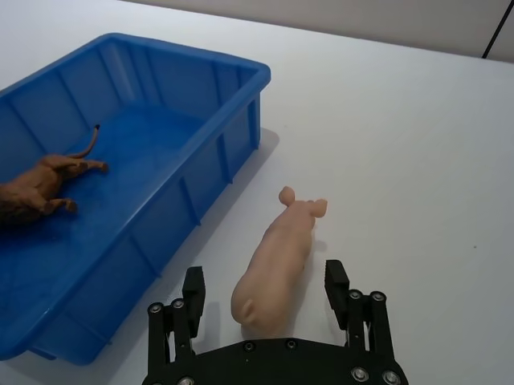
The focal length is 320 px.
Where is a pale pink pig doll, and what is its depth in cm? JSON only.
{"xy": [277, 265], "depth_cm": 16.4}
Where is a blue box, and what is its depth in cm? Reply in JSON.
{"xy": [185, 57], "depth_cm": 27.3}
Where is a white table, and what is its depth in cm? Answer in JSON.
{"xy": [401, 121], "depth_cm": 31.0}
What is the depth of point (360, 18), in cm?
41.9
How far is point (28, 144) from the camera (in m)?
0.26
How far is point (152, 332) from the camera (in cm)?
13.7
